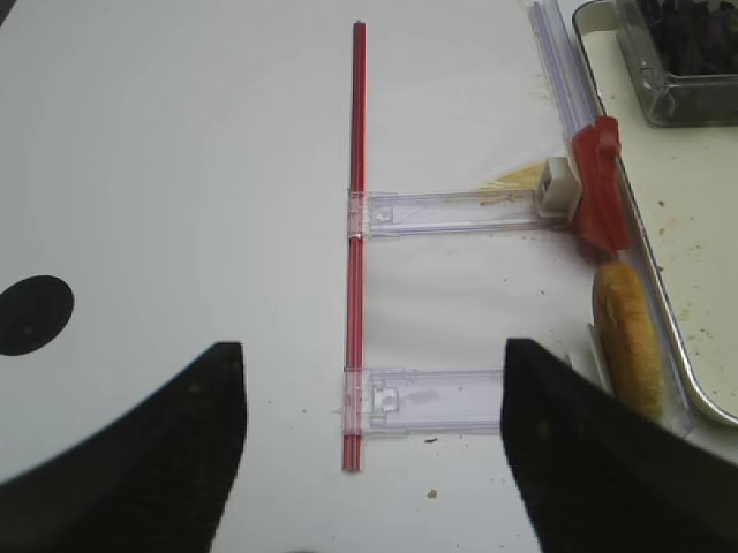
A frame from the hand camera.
depth of the spot at pixel <144, 212>:
42.8 cm
straight-line distance the spot at pixel <231, 120> to the spot at pixel <318, 159>:
9.1 cm
estimated depth of the spot at pixel <620, 512>:
6.9 cm
true distance the spot at pixel <620, 512> to the spot at pixel <691, 356>:
31.4 cm
the spot at pixel <183, 515> depth:
8.6 cm
